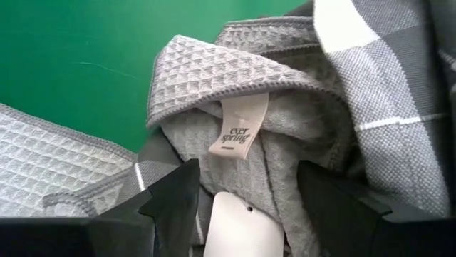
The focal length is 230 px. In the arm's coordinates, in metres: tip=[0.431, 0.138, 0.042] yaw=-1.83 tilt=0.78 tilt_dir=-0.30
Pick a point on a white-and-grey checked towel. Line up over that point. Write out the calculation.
White-and-grey checked towel: at (385, 85)
Going straight down, the gripper lands at: (252, 170)
Offset right in the image ≈ 0.037 m
Offset up in the image ≈ 0.015 m
Image right, in the arm's axes = (cos(yaw), sin(yaw)) = (cos(-1.83), sin(-1.83)) = (-0.256, -0.967)
Image up, in the arm's axes = (-sin(yaw), cos(yaw)) = (0.967, -0.256)
Move = offset right · image right + offset up · image up = 0.037 · (-0.256, -0.967) + 0.015 · (0.967, -0.256) = (0.005, -0.040) m
New position = tip + move = (0.431, 0.138) + (0.005, -0.040) = (0.436, 0.098) m
Distance to move = √(0.005² + (-0.040)²) = 0.040 m
Already lined up (within 0.02 m)? 0.040 ≥ 0.02, so no
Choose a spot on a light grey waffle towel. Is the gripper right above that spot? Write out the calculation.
Light grey waffle towel: at (271, 143)
Going straight down, the gripper lands at: (252, 170)
Offset right in the image ≈ 0.009 m
Offset up in the image ≈ 0.011 m
Image right, in the arm's axes = (cos(yaw), sin(yaw)) = (cos(-1.83), sin(-1.83)) = (-0.256, -0.967)
Image up, in the arm's axes = (-sin(yaw), cos(yaw)) = (0.967, -0.256)
Move = offset right · image right + offset up · image up = 0.009 · (-0.256, -0.967) + 0.011 · (0.967, -0.256) = (0.008, -0.012) m
New position = tip + move = (0.431, 0.138) + (0.008, -0.012) = (0.439, 0.126) m
Distance to move = √(0.008² + (-0.012)²) = 0.014 m
Lined up (within 0.02 m)? 0.014 < 0.02, so yes
